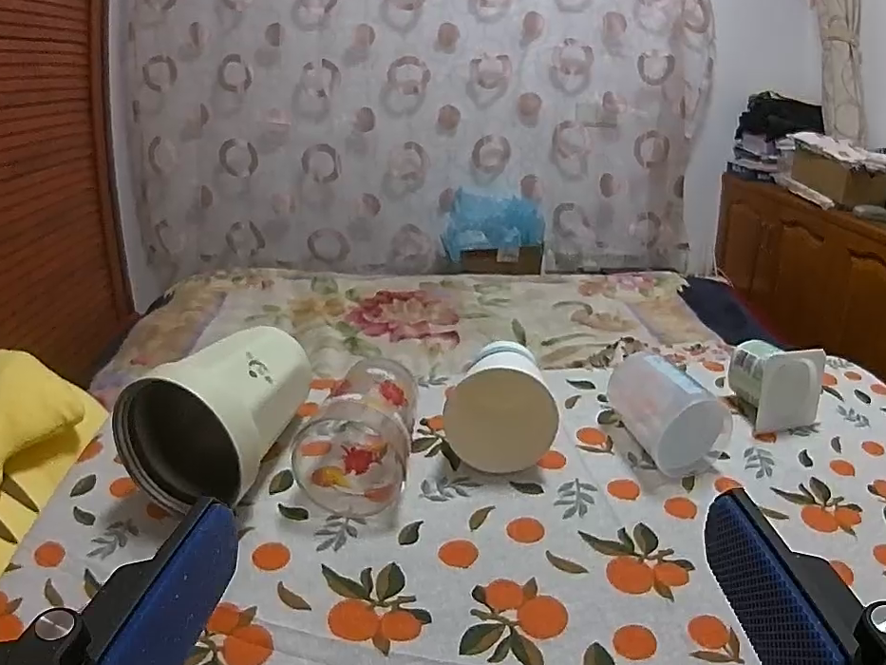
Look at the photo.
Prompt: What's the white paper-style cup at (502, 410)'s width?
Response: around 69mm

